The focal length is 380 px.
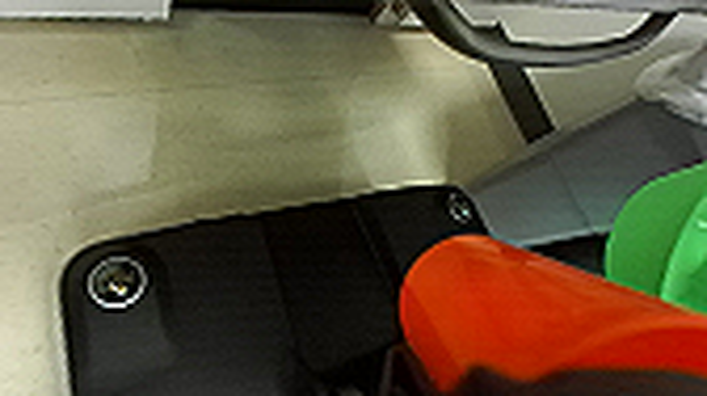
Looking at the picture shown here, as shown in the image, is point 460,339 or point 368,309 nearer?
point 460,339

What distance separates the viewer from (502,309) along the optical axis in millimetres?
122

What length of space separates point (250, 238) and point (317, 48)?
0.72m

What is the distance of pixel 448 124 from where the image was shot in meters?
1.23

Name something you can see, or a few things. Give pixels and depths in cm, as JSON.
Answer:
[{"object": "orange-red bowl", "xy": [528, 318], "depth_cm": 11.3}]

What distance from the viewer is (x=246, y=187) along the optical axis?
0.85 meters

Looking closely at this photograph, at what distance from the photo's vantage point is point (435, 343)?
13.3 centimetres

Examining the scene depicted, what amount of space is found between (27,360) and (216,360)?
1.267ft

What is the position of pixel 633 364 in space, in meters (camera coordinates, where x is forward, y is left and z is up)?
(0.099, -0.073, -0.043)

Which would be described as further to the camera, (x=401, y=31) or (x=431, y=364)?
(x=401, y=31)

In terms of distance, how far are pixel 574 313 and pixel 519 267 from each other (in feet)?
0.12

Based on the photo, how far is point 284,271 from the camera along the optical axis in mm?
545

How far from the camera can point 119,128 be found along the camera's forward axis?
766mm

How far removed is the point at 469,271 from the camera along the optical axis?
0.15 meters

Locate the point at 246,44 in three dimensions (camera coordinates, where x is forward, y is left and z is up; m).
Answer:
(0.953, 0.267, 0.384)

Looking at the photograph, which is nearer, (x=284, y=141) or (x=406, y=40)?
(x=284, y=141)

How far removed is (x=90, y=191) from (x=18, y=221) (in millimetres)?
113

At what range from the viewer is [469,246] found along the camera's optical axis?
0.17 metres
